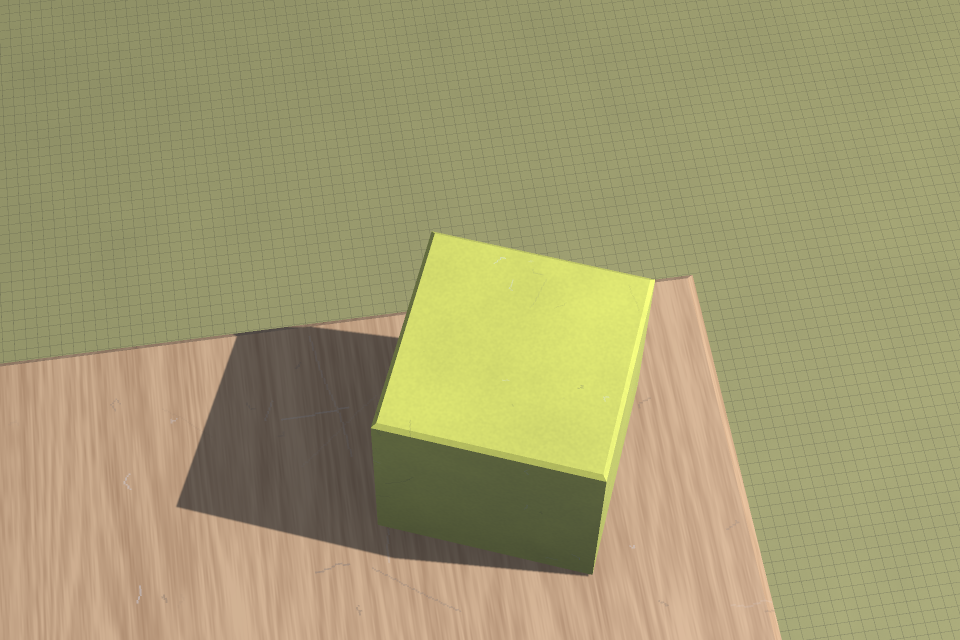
Find the depth of the surface at (x=643, y=523). Measure in m.
Answer: Approximately 0.489 metres.
Tell me the distance between the surface at (x=643, y=523) and the block at (x=509, y=401). Measure in m.
Answer: Approximately 0.062 metres.
quick q: the block at (x=509, y=401) under 0.2 metres from the cam? True or false?
Answer: False.
Measure the straight-line distance from the surface at (x=919, y=265) to the surface at (x=476, y=475). Measure in m.
Answer: Approximately 1.099 metres.
Let me know the depth of the surface at (x=919, y=265). Measure in m.
Answer: Approximately 1.498 metres.
How far does the camera sit from the surface at (x=476, y=475)? Measure in m.
Answer: Approximately 0.451 metres.
Work out how far the surface at (x=440, y=392) is from the camera's viewpoint. Measure in m.
Answer: Approximately 0.447 metres.
